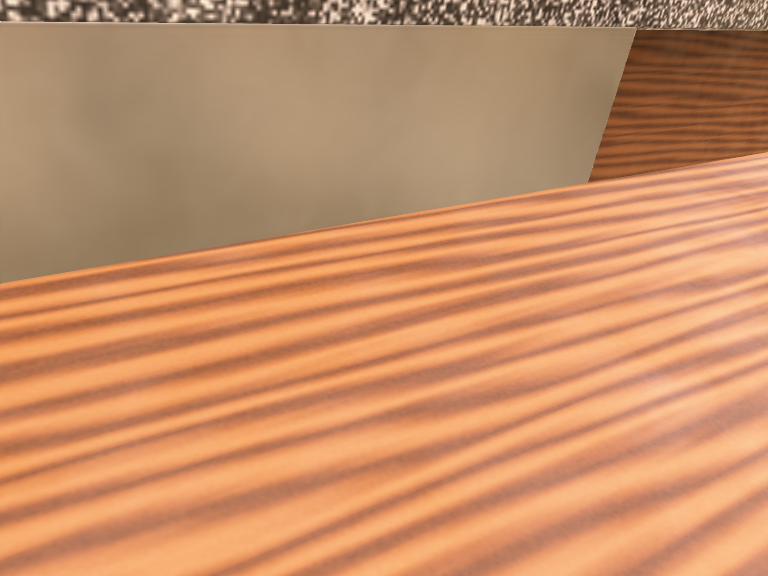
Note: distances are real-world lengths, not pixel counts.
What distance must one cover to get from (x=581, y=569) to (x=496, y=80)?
68.3 centimetres

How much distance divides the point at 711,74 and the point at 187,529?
1.201m

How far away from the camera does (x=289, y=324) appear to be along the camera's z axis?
0.764ft

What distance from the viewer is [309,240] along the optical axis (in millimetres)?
285

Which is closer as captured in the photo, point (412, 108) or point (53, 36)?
point (53, 36)

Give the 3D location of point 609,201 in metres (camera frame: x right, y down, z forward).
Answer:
(0.122, -0.047, 0.367)

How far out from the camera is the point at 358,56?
0.656 m

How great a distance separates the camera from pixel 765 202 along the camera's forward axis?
39.8cm

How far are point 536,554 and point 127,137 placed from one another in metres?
0.517

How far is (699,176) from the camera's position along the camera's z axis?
421 mm

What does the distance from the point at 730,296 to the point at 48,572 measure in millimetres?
273

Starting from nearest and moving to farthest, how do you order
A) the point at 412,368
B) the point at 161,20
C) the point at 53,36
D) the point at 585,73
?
1. the point at 412,368
2. the point at 53,36
3. the point at 161,20
4. the point at 585,73

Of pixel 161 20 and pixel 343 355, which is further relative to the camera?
pixel 161 20

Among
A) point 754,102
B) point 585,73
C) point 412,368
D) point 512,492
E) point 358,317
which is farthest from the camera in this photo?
point 754,102

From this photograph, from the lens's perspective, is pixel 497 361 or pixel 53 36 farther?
pixel 53 36

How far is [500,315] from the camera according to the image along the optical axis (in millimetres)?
256

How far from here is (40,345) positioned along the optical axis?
206mm

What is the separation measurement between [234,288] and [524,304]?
4.36 inches

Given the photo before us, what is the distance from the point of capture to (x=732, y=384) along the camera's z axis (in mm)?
239

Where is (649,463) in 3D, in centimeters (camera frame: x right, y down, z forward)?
(7.8, 5.2, 19.9)

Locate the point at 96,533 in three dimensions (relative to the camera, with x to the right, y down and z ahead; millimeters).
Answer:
(-66, 56, 155)

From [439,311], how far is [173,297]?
96 millimetres

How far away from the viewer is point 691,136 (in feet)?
3.894
